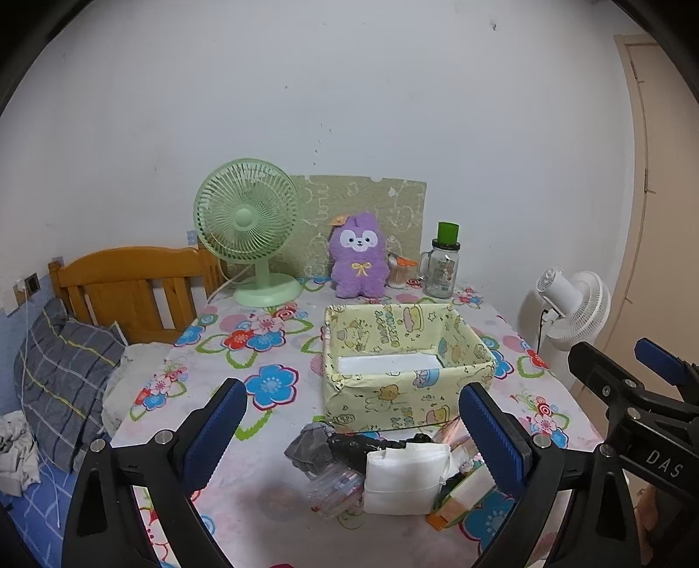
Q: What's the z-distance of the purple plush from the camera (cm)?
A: 62.7
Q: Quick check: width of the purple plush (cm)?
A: 12.8
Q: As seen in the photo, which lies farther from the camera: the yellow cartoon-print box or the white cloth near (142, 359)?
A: white cloth
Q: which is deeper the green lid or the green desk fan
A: green lid
